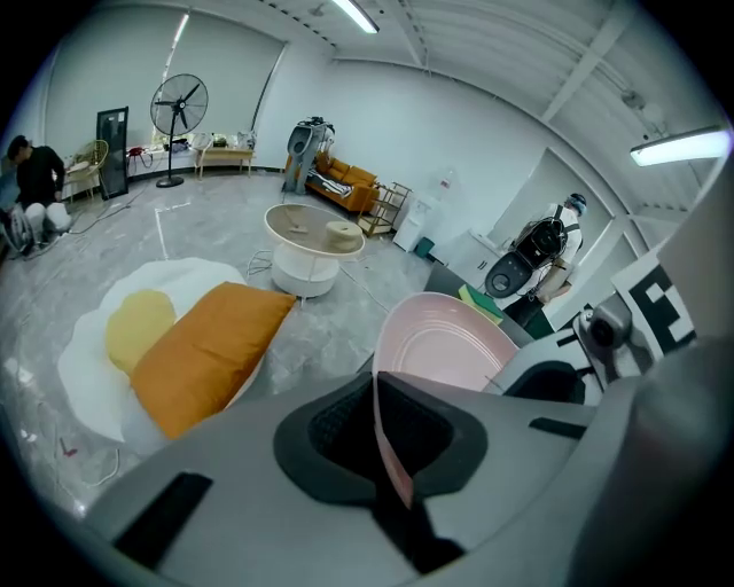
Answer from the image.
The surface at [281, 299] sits 55.7 cm from the camera.
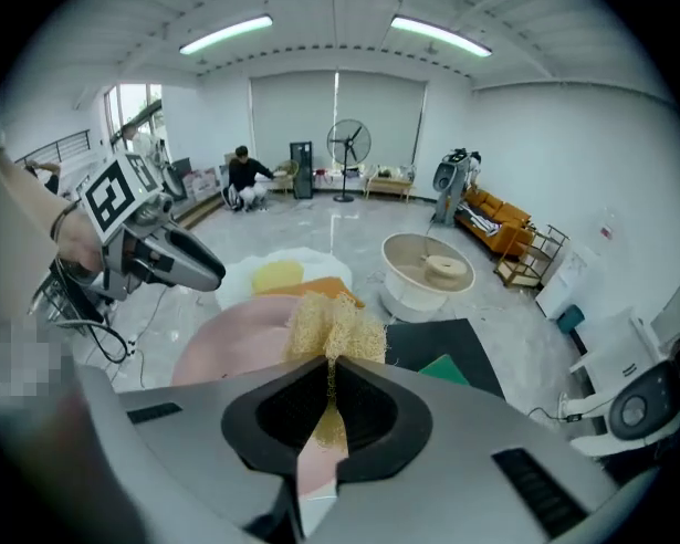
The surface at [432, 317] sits 110.6 cm from the camera.
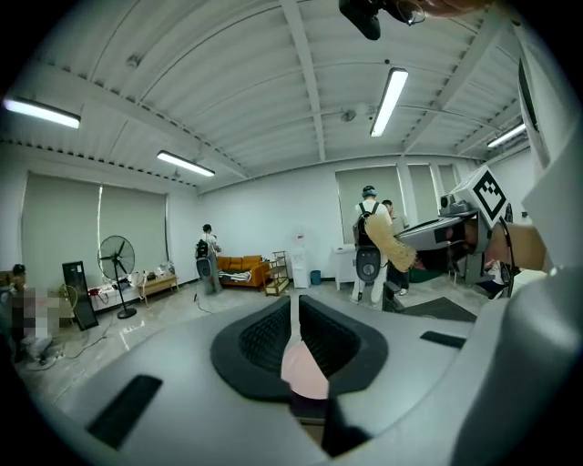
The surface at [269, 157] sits 269.9 cm from the camera.
